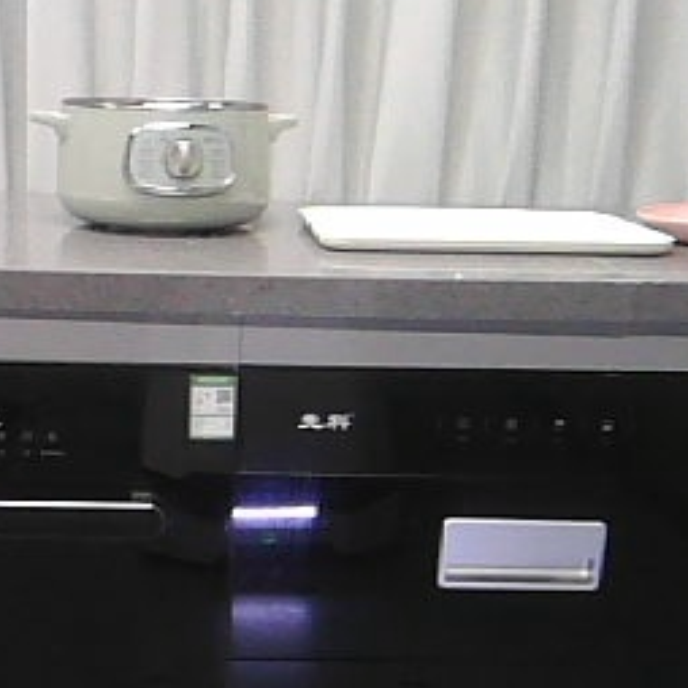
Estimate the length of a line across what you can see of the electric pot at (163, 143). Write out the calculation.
True span ≈ 13.6 cm
Opposite edges: (163, 98), (163, 228)
Span in pixels = 228 - 98 = 130 px
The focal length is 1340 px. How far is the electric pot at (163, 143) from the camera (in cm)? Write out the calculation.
Depth = focal length * true span / span in pixels = 1340 * 13.6 / 130 = 140.2 cm
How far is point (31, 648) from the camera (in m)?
1.379
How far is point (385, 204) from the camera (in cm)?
185.5
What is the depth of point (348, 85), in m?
1.817
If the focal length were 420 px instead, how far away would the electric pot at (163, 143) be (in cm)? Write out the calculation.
Depth = focal length * true span / span in pixels = 420 * 13.6 / 130 = 43.9 cm
